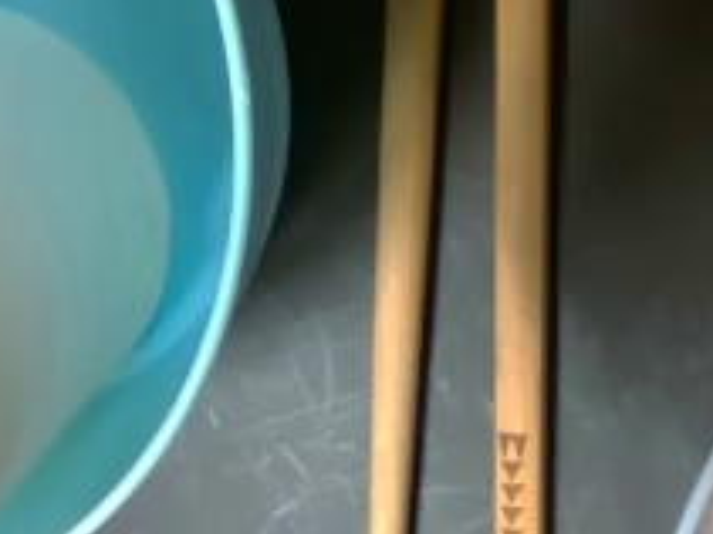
From the viewpoint of this photo, the surface at <707, 49> is 14cm away.
The surface at <501, 309> appears at a camera distance of 16cm.
The surface at <258, 288> appears at a camera distance of 17cm.
The camera is separated from the surface at <329, 457> by 17cm.
